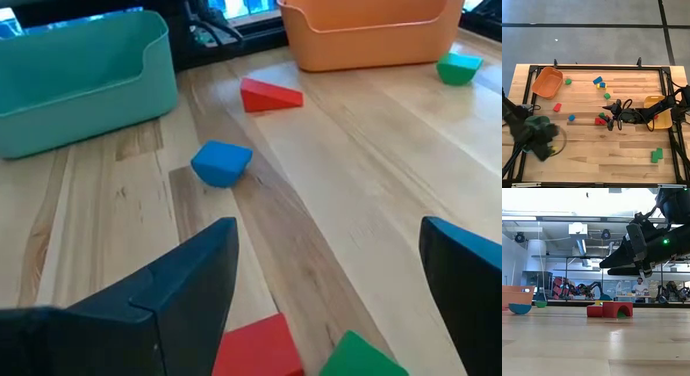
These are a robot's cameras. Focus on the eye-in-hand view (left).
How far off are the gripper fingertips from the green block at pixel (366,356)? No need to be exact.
Around 8 cm.
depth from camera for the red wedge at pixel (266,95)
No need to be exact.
Around 37 cm.
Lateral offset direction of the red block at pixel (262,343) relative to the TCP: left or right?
Left.
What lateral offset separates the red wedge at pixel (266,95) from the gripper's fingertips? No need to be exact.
Left: 4 cm.
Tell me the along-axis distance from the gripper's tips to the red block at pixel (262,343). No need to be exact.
Around 4 cm.
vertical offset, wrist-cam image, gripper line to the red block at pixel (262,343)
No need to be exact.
Down: 8 cm.
